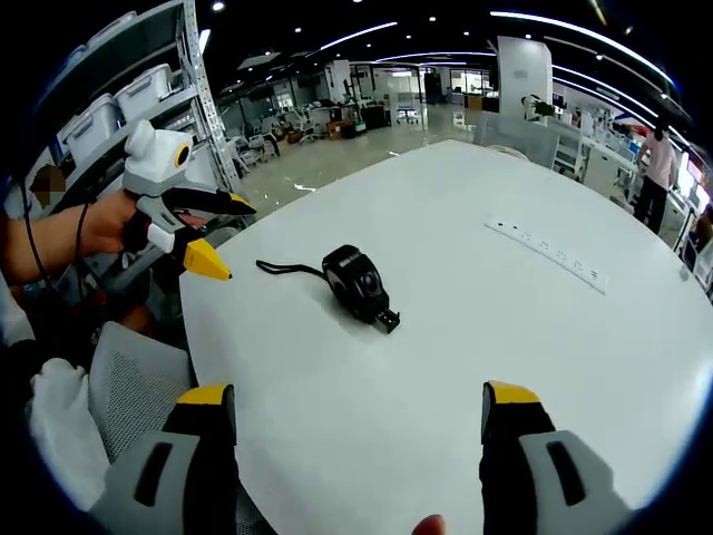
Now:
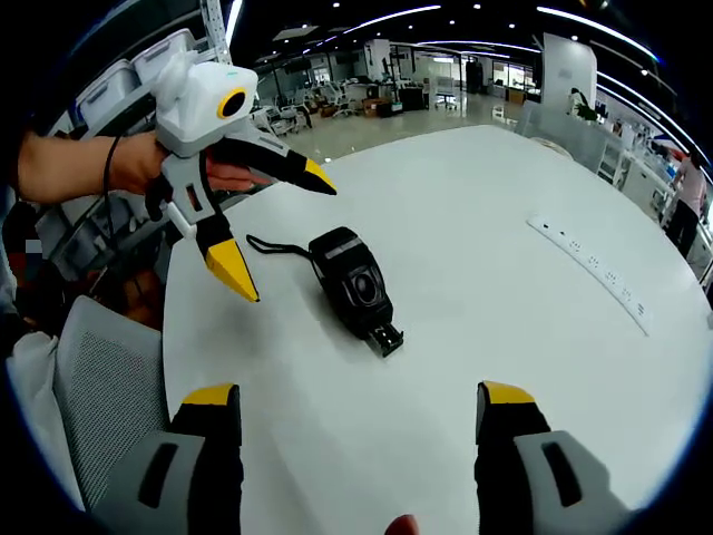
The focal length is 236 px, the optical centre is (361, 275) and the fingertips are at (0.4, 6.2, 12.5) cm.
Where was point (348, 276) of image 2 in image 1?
[357, 276]
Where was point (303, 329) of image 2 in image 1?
[321, 325]
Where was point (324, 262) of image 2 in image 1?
[339, 269]
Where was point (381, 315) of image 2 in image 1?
[381, 304]
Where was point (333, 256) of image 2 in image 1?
[345, 264]
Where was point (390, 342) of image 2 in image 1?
[391, 322]
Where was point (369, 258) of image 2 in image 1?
[369, 263]
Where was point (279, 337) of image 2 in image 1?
[302, 334]
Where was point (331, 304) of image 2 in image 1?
[341, 303]
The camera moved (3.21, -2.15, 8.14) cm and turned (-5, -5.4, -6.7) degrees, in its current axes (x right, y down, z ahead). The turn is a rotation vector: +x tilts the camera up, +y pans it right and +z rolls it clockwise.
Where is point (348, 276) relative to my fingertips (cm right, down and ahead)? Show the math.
Same point in image 1: (357, 276)
Lens distortion: small
Corrected for the turn = (357, 276) rotated by (5, 5.4, 6.7) degrees = (380, 256)
Shift in x = 380 - 348 = 32 px
Pixels from centre = 380 - 361 = 19 px
Depth = (focal length · move right - pixels from centre · move ahead) / shift = (236 · 3.21 - 19 · 8.14) / 32 = (757.56 - 154.66) / 32 = 602.9 / 32 = 18.8 cm
Right of the camera = (x - centre x) · depth / focal length = (348 - 361) · 18.8 / 236 = -1.0 cm
Down from the camera = (y - centre y) · depth / focal length = (276 - 275) · 18.8 / 236 = 0.1 cm
Offset = (right, down, depth) - fingertips = (-1.0, 0.1, 18.8) - (0.4, 6.2, 12.5) = (-1.4, -6.1, 6.3) cm
Between the fingers? no
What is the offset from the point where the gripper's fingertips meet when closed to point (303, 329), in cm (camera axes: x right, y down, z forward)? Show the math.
Same point in image 1: (321, 325)
Lens distortion: small
Corrected for the turn = (321, 325) rotated by (5, 5.4, 6.7) degrees = (340, 300)
Shift in x = 340 - 303 = 37 px
Pixels from centre = 340 - 361 = -21 px
Depth = (focal length · move right - pixels from centre · move ahead) / shift = (236 · 3.21 - (-21) · 8.14) / 37 = (757.56 - (-170.94)) / 37 = 928.5 / 37 = 25.1 cm
Right of the camera ≈ -6.4 cm
Down from the camera ≈ 6.0 cm
Offset = (right, down, depth) - fingertips = (-6.4, 6.0, 25.1) - (0.4, 6.2, 12.5) = (-6.8, -0.2, 12.6) cm
Between the fingers? no
